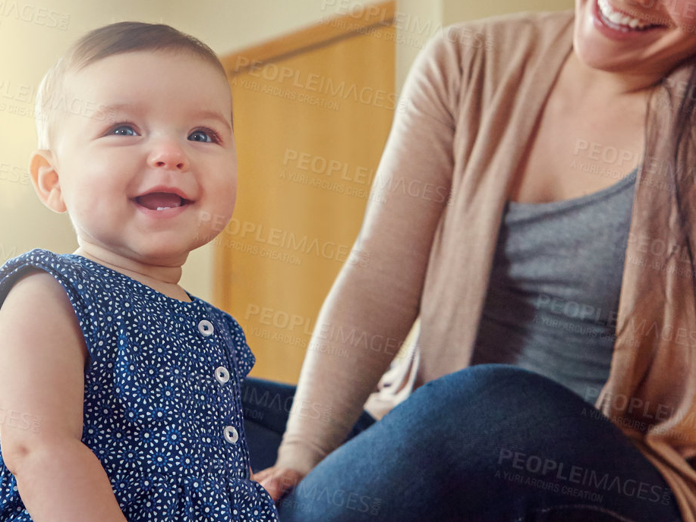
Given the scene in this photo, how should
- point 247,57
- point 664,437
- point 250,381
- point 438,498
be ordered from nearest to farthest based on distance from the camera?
point 438,498, point 664,437, point 250,381, point 247,57

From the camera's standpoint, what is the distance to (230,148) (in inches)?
29.3

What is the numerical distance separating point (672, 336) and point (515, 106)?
38 centimetres

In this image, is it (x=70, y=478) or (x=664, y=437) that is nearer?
(x=70, y=478)

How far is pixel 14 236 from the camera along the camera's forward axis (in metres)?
3.39

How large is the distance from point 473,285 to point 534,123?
252 mm

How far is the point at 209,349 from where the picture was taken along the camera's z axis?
0.73 metres

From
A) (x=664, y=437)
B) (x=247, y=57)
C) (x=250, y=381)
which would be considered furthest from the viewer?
(x=247, y=57)

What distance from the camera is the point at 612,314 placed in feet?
3.96

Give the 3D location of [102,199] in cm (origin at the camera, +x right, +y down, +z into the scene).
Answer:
(-19, -5, 68)

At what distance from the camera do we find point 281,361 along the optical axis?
3118 millimetres

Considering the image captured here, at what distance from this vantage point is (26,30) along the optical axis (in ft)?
11.5

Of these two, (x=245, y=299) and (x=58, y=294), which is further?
(x=245, y=299)

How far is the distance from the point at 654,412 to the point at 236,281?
234 cm

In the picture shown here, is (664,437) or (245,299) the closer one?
(664,437)

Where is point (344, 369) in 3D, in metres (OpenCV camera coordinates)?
(-0.01, 0.14, 1.14)

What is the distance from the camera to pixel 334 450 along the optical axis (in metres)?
1.11

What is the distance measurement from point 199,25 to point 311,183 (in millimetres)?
730

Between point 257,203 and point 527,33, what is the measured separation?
201 centimetres

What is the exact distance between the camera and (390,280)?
4.09 feet

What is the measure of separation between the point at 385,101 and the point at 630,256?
1822mm

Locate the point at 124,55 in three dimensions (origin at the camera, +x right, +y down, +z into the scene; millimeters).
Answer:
(-177, -163, 691)

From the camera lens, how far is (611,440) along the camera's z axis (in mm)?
1004
